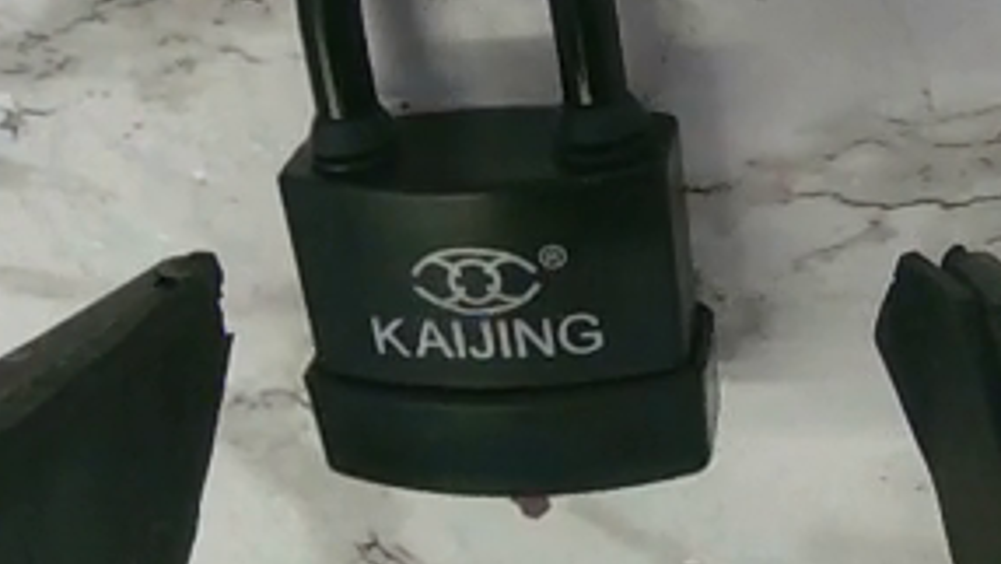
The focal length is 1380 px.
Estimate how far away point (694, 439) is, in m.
0.184
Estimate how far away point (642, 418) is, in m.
0.181
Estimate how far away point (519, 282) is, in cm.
17.5
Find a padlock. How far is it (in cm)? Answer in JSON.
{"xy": [498, 285], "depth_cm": 17.5}
